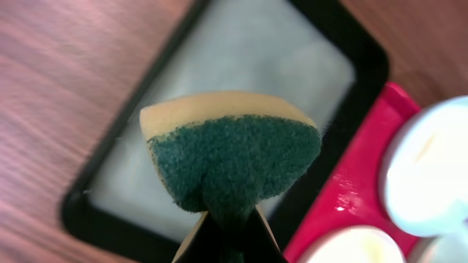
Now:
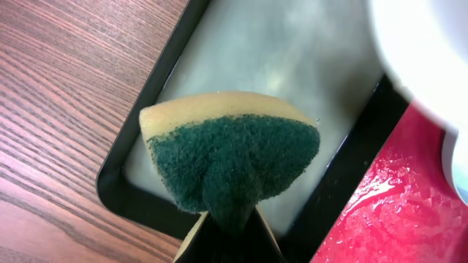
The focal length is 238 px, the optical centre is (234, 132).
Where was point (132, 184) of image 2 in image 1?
[95, 207]
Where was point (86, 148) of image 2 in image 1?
[47, 169]
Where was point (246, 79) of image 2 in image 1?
hidden
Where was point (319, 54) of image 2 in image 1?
[281, 90]
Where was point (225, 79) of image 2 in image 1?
hidden
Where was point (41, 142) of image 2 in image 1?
out of view
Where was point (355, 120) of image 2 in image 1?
hidden
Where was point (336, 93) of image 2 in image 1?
hidden
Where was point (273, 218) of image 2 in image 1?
hidden
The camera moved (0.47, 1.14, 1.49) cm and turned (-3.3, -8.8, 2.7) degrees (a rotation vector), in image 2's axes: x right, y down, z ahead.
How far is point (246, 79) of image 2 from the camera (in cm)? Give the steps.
Match in image 1: hidden, so can't triangulate
Depth ~ 20.5 cm
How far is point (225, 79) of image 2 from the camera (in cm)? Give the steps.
Match in image 1: hidden, so can't triangulate
Depth ~ 20.2 cm
